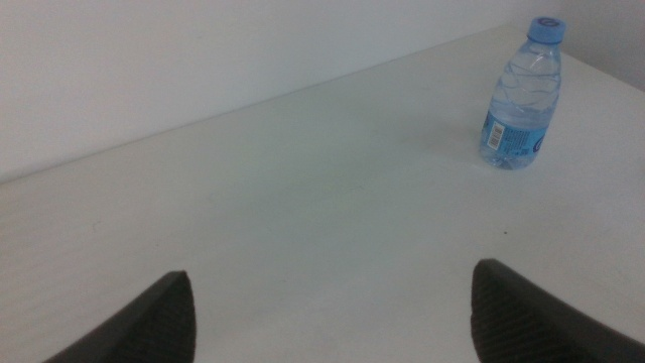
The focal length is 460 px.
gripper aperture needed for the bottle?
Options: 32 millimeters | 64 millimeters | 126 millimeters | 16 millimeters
64 millimeters
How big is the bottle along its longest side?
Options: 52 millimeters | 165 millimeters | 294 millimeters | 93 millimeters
165 millimeters
